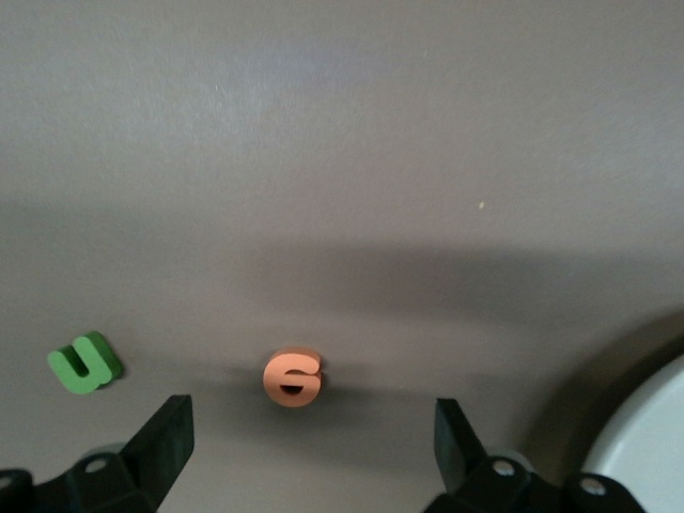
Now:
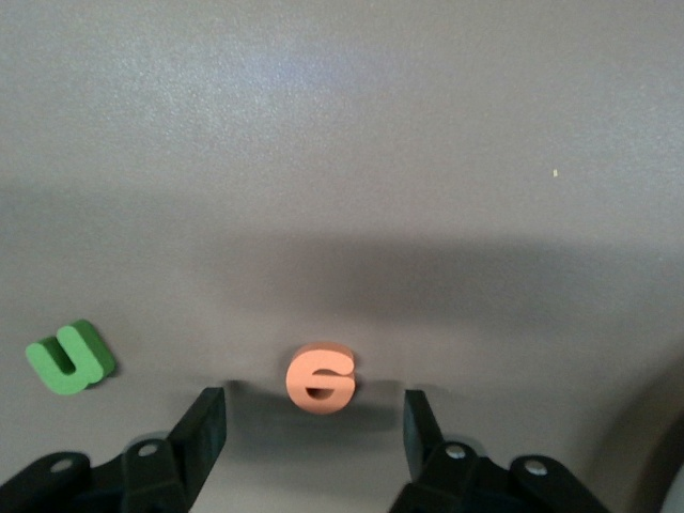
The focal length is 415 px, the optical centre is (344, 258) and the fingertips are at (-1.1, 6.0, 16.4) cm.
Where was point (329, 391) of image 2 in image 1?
[299, 387]
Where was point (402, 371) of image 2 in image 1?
[363, 367]
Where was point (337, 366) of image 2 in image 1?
[305, 367]
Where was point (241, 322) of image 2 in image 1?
[227, 329]
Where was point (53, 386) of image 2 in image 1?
[70, 387]
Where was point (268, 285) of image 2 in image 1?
[256, 294]
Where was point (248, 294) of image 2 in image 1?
[234, 305]
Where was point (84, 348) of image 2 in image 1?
[96, 355]
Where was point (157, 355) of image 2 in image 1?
[157, 359]
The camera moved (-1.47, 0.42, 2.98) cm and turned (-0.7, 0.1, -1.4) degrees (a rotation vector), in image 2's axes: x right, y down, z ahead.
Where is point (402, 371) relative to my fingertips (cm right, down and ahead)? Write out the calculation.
In image 1: (363, 367)
Lens distortion: small
Corrected for the turn = (363, 367) rotated by (0.7, -0.1, 1.4) degrees = (360, 362)
Disparity in x = 360 − 402 = -42 px
Pixels from centre = 360 − 344 = 16 px
Depth = (focal length × move right − pixels from centre × move ahead) ÷ disparity = (415 × (-1.47) − 16 × 2.98) ÷ (-42) = (-610.05 − 47.68) ÷ (-42) = -657.73 ÷ (-42) = 15.7 cm
Right of the camera = (x − centre x) × depth ÷ focal length = (402 − 344) × 15.7 ÷ 415 = 2.2 cm
Down from the camera = (y − centre y) × depth ÷ focal length = (371 − 258) × 15.7 ÷ 415 = 4.3 cm
From the fingertips = (right, down, depth) − fingertips = (2.2, 4.3, 15.7) − (-1.1, 6.0, 16.4) = (3.3, -1.7, -0.7) cm
Between the fingers? maybe
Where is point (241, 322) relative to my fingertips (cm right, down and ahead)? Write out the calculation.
In image 1: (227, 329)
Lens distortion: small
Corrected for the turn = (227, 329) rotated by (0.7, -0.1, 1.4) degrees = (225, 321)
Disparity in x = 225 − 241 = -16 px
Pixels from centre = 225 − 344 = -119 px
Depth = (focal length × move right − pixels from centre × move ahead) ÷ disparity = (415 × (-1.47) − (-119) × 2.98) ÷ (-16) = (-610.05 − (-354.62)) ÷ (-16) = -255.43 ÷ (-16) = 16.0 cm
Right of the camera = (x − centre x) × depth ÷ focal length = (241 − 344) × 16.0 ÷ 415 = -4.0 cm
Down from the camera = (y − centre y) × depth ÷ focal length = (322 − 258) × 16.0 ÷ 415 = 2.5 cm
From the fingertips = (right, down, depth) − fingertips = (-4.0, 2.5, 16.0) − (-1.1, 6.0, 16.4) = (-2.9, -3.5, -0.4) cm
Between the fingers? no
